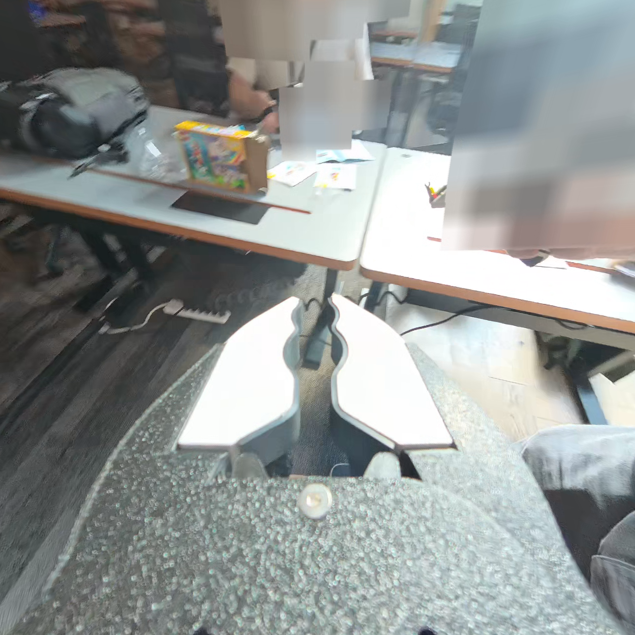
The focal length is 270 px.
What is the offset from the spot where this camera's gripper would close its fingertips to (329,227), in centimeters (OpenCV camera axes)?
(3.2, -23.0, 56.3)

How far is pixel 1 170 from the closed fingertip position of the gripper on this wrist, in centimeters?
118.5

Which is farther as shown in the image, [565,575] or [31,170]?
[31,170]

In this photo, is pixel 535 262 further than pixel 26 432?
No

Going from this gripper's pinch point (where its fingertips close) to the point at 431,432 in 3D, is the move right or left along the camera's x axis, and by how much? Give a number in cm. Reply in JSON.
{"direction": "right", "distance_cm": 2.8}

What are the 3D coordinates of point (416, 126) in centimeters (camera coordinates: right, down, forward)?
(93.4, -179.1, 250.3)

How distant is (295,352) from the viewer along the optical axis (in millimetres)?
101

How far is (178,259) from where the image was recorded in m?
1.637

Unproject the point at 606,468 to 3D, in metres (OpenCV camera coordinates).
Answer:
(0.307, 0.160, 0.282)

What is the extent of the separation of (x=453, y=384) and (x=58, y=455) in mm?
1403

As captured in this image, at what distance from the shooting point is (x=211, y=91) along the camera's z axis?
8.011 ft

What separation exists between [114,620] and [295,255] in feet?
2.096

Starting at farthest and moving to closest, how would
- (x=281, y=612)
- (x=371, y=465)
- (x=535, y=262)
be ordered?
(x=535, y=262) > (x=371, y=465) > (x=281, y=612)

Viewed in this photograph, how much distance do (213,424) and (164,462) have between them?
1.2 cm

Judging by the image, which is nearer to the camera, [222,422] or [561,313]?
[222,422]

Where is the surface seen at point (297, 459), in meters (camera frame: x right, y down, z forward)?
(-0.076, 0.541, 1.014)

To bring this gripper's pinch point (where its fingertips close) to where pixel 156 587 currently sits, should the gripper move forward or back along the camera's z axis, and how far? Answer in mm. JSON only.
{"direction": "back", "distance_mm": 104}

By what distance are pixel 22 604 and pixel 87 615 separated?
129.4cm

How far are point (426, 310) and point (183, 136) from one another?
1.308m

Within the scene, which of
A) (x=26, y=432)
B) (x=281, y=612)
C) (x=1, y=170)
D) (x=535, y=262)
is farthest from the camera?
(x=26, y=432)

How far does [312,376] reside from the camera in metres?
1.227

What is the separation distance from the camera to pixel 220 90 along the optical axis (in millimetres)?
2415

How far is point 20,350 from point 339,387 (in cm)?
176.3

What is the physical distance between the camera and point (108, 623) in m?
0.037

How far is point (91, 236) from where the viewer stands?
4.422 ft

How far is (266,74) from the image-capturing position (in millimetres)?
1047

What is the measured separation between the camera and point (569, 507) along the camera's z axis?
0.292 meters
